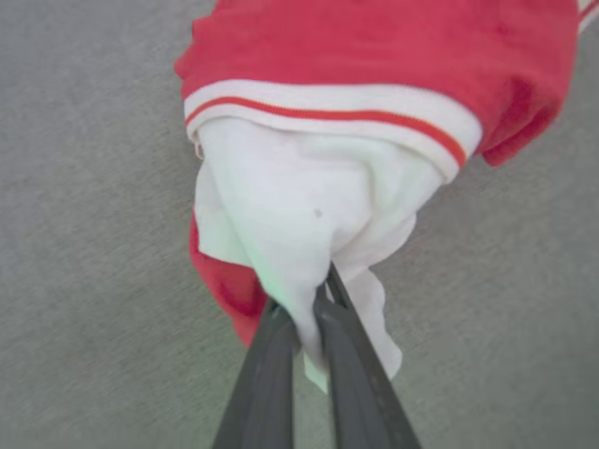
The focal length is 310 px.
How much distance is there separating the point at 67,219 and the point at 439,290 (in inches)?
8.08

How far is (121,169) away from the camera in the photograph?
6.76 inches

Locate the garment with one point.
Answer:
[312, 199]

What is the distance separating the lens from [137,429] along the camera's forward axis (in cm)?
15.7

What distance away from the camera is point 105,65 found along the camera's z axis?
0.609 feet

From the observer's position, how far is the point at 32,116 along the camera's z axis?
0.185 metres

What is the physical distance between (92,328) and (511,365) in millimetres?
221

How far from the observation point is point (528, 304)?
15.6cm

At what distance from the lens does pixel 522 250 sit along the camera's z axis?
0.516ft

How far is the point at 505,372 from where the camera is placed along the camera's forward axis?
0.156 m

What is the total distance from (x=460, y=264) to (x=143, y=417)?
7.13 inches

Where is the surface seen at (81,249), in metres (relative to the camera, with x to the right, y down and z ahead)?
(-0.118, 0.013, 0.167)

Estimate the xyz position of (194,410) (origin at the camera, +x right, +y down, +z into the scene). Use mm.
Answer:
(-53, 94, 157)

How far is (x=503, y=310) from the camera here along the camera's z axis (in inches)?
6.16

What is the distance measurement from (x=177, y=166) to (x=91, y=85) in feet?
0.267
